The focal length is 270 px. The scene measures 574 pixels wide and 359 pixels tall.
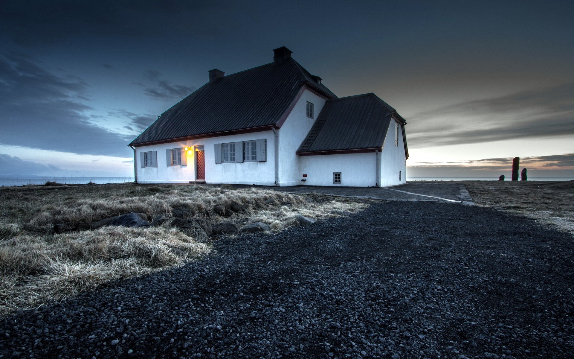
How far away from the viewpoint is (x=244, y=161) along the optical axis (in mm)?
14703

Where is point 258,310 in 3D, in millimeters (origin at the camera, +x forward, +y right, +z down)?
(2051, -220, 996)

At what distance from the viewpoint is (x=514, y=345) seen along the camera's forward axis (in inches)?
64.1

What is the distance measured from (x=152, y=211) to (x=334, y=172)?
1019 cm

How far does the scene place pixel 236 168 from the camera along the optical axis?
14945 mm

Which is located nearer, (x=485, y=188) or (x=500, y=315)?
(x=500, y=315)

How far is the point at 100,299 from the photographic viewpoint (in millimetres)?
2215

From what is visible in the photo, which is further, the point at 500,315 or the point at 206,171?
the point at 206,171

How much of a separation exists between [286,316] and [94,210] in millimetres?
4967

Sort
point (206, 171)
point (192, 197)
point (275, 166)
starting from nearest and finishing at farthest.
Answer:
point (192, 197), point (275, 166), point (206, 171)

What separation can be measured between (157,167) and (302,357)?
18.9 m

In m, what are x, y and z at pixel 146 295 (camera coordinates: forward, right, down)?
(2.29, -1.19, 0.99)

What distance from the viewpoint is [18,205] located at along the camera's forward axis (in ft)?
21.9

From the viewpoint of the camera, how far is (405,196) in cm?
998

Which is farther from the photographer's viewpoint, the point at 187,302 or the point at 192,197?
the point at 192,197

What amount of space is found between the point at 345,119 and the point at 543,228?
1134 cm

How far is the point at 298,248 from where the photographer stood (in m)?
3.71

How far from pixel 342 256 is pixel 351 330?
1548 mm

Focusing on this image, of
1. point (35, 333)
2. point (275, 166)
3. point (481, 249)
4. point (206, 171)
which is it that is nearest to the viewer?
point (35, 333)

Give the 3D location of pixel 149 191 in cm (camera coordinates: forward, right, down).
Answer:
(962, -490, 41)

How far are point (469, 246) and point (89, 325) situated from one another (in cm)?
434

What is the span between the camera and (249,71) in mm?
18625

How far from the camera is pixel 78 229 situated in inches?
179
